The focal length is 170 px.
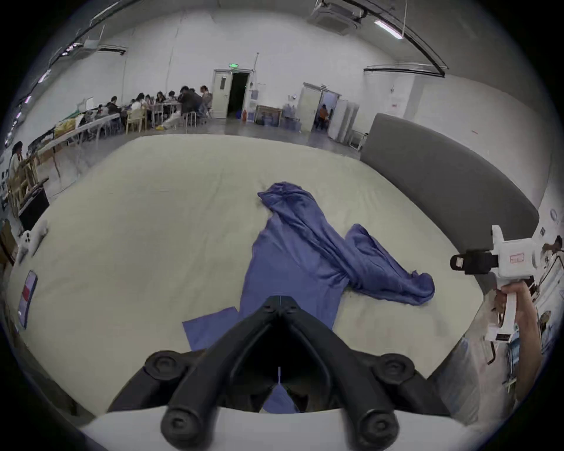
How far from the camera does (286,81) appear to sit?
16.419 feet

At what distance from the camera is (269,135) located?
4.21 metres

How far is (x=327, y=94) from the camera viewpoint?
5663 mm

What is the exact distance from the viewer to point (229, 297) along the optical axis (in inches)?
9.91

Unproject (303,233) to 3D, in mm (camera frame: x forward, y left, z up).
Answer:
(384, -49, -18)

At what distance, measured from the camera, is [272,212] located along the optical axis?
1.489 feet

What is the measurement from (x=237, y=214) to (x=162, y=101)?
5759 millimetres

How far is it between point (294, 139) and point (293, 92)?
9.655ft

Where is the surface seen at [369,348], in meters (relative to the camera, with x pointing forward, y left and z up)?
(0.218, -0.155, -0.217)

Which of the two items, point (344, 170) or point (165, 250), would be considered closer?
point (165, 250)

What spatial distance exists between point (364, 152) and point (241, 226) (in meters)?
1.44

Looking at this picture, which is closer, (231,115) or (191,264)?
(191,264)

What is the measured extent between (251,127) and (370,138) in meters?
4.61

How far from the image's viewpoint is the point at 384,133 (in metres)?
1.06

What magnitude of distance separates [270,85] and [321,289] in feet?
24.24

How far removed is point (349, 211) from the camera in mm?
558

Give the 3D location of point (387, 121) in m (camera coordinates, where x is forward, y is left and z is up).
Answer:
(1.012, -0.854, 0.852)

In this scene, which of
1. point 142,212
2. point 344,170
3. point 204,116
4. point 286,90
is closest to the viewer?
point 142,212

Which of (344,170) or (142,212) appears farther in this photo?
(344,170)

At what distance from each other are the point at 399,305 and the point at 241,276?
35.9 cm

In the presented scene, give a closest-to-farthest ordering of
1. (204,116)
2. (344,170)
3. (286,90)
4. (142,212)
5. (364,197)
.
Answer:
(142,212) → (364,197) → (344,170) → (204,116) → (286,90)

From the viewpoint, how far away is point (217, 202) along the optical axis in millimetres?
438

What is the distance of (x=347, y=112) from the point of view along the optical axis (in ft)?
17.09
